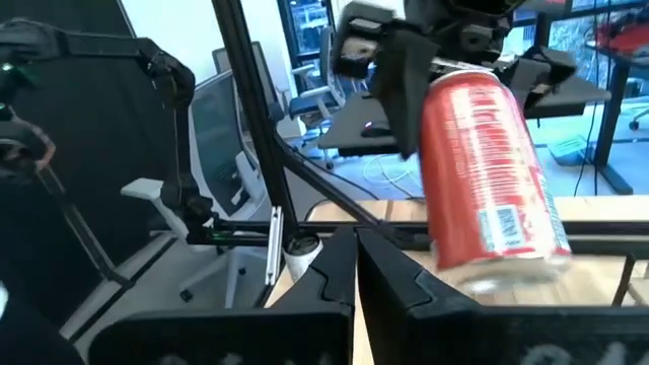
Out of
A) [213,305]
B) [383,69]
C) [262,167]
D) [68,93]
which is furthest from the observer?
[68,93]

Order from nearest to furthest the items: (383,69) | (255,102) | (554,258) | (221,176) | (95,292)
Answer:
(554,258)
(383,69)
(255,102)
(221,176)
(95,292)

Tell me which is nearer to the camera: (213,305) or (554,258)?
(554,258)

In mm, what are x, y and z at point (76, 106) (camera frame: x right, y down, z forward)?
(-1523, -452, 1944)

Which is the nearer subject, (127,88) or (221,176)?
(221,176)

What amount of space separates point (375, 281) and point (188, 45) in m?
3.019

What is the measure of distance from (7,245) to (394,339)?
2370 mm

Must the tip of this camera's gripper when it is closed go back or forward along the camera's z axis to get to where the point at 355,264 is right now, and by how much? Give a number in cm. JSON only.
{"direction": "back", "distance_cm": 3.2}

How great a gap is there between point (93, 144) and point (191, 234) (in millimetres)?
1737

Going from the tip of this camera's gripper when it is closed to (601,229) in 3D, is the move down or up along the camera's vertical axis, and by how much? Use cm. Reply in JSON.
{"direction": "down", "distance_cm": 6.6}

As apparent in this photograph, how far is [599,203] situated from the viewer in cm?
67.1

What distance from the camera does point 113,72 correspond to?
2133 mm

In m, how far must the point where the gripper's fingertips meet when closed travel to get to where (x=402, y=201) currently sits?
0.729

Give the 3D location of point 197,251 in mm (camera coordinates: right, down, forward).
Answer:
(-916, 473, 2238)

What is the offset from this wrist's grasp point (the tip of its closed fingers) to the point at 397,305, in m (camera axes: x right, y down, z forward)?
(0.002, 0.005, -0.047)

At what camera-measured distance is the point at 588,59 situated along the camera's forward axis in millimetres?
2377

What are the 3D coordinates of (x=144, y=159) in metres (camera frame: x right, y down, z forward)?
(-1.355, -0.167, 2.369)

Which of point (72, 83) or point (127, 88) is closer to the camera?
point (72, 83)

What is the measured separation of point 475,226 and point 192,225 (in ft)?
2.488

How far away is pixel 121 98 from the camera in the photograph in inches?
85.98

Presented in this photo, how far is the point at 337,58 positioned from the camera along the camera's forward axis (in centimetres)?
24.2

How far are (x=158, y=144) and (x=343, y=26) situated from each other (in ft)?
8.539

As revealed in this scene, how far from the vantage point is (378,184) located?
8.435 ft

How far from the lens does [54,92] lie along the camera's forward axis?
6.041 ft

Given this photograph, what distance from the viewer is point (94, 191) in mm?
2069

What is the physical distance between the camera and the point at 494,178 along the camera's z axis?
0.523 ft

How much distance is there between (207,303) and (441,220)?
74.04 inches
